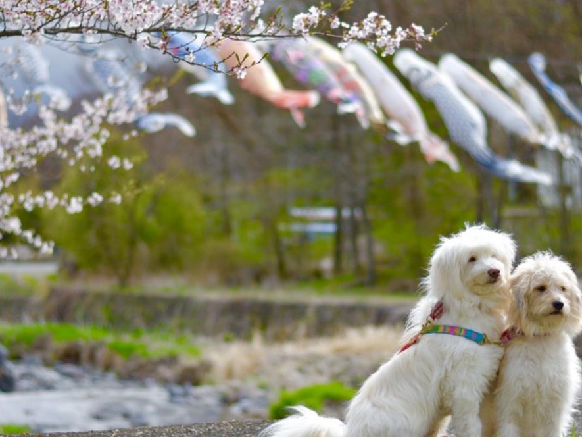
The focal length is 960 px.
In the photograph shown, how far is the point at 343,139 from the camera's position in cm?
2215

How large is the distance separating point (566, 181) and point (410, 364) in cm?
1678

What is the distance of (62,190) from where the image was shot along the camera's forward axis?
19.8m

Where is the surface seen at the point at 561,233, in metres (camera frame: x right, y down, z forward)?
(5.11, 0.29, 18.03)

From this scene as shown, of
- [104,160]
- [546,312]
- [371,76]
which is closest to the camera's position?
[546,312]

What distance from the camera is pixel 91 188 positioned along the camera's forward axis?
20.2 m

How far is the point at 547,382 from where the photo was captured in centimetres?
444

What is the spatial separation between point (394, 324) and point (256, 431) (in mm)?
8988

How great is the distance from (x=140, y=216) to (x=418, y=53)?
24.6ft

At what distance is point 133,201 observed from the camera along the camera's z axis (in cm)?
2102

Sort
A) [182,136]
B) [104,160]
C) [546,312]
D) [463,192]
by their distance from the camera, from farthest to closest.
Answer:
[182,136] → [463,192] → [104,160] → [546,312]

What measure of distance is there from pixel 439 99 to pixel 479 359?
8.45 m

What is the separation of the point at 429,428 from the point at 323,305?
11.7 m

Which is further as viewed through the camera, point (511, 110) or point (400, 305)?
point (400, 305)

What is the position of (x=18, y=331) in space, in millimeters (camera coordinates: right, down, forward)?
(-5378, 2229, 19090)

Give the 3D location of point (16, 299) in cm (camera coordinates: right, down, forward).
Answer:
(-638, 187, 2244)

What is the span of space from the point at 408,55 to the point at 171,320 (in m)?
8.05

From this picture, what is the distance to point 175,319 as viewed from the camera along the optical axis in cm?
1840

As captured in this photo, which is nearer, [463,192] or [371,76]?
[371,76]

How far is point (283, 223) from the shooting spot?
911 inches

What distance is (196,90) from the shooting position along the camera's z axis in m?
10.9

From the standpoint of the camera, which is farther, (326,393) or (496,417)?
(326,393)

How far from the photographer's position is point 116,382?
620 inches
